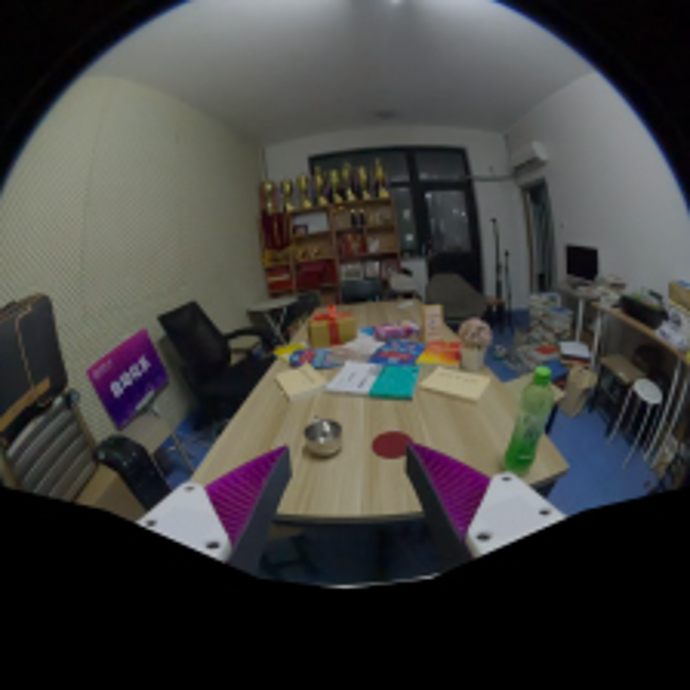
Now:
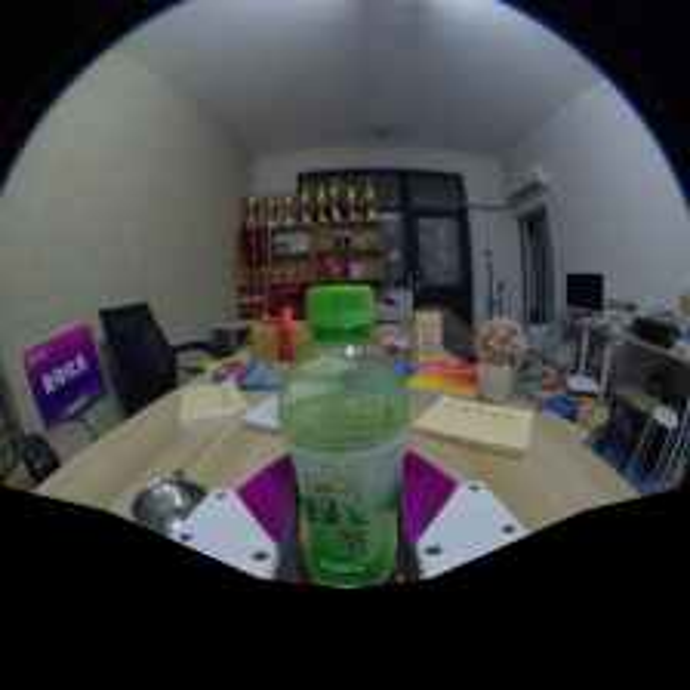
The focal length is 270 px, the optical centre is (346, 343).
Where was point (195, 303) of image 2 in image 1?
[227, 287]
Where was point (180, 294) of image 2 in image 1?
[211, 282]
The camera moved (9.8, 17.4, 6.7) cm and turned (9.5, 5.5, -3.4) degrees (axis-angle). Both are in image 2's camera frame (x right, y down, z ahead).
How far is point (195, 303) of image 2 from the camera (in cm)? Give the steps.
In image 1: (227, 287)
Lens distortion: too large to triangulate
Depth by eye: about 241.5 cm
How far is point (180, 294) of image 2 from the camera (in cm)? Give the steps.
In image 1: (211, 282)
Lens distortion: too large to triangulate
Depth by eye: about 214.3 cm
